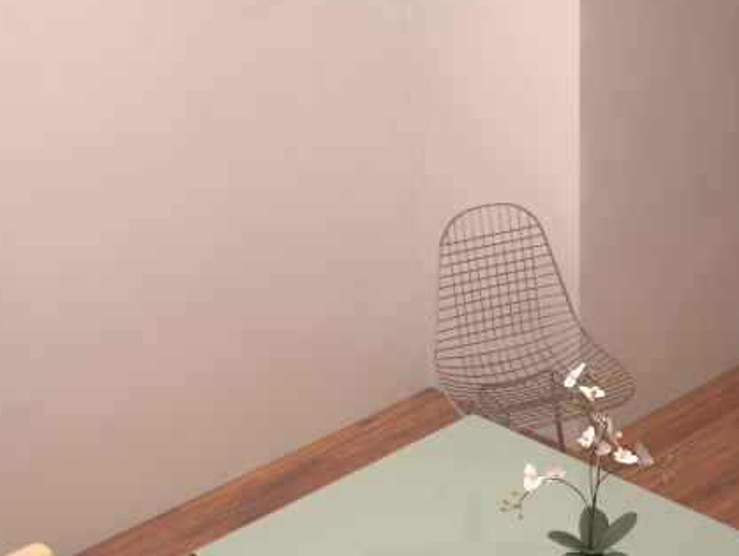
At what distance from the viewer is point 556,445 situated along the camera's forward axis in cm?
514

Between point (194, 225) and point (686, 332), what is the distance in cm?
173

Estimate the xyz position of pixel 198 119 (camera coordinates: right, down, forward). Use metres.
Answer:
(-0.49, -0.44, 4.66)

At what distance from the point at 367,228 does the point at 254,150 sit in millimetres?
551

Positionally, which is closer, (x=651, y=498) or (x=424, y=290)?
(x=651, y=498)

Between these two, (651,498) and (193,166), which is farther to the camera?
(193,166)

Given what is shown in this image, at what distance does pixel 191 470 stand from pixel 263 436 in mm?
292

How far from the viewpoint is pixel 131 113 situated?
4.51 meters

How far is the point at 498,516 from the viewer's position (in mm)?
3693

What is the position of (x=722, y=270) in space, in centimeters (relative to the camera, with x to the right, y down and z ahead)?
(120, -2, 537)

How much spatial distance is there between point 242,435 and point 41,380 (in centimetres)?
79

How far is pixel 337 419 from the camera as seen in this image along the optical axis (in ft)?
17.5

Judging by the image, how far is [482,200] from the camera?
5.09 m

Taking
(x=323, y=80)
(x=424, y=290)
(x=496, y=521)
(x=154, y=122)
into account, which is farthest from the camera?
(x=424, y=290)

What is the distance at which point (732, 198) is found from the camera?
5.29 m

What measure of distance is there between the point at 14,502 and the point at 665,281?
220 centimetres

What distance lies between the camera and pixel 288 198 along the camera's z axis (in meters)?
4.96

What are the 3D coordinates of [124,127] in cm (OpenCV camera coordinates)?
(-67, -40, 450)

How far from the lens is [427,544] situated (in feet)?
11.8

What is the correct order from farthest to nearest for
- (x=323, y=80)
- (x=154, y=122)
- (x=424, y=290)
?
(x=424, y=290), (x=323, y=80), (x=154, y=122)

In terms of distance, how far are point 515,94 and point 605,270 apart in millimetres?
604

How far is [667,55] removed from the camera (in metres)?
4.87

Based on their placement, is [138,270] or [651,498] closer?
[651,498]
